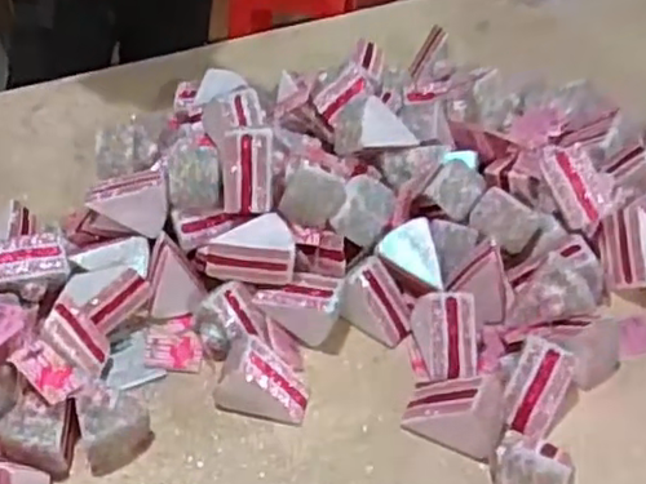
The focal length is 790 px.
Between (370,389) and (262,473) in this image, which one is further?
(370,389)

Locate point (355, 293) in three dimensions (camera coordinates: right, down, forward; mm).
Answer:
(33, 54, 840)

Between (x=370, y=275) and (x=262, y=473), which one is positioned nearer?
(x=262, y=473)

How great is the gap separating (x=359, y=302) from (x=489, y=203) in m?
0.195

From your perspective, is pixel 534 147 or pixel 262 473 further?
pixel 534 147

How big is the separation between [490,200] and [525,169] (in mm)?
66

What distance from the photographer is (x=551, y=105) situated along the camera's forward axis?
1.081 m

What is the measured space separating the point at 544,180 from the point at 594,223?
0.260 feet

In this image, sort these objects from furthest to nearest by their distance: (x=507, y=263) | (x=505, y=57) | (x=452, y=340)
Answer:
(x=505, y=57) → (x=507, y=263) → (x=452, y=340)

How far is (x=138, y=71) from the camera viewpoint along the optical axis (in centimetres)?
118.4

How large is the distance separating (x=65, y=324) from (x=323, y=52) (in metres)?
0.729

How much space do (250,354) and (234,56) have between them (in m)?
0.636

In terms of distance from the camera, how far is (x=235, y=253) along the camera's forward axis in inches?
31.54

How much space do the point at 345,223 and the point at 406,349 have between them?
14.5cm

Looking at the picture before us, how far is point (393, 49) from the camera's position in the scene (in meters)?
1.300

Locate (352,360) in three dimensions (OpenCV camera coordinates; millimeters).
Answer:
(28, 123, 827)

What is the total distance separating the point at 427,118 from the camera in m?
0.974

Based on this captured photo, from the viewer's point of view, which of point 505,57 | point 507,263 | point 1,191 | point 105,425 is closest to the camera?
point 105,425

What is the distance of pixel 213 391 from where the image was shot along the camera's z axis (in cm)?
78.0

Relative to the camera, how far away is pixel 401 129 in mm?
910

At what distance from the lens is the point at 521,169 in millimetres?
943

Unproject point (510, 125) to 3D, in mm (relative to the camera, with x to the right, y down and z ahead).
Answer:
(235, -147, 1037)

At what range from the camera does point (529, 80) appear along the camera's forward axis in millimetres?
1106
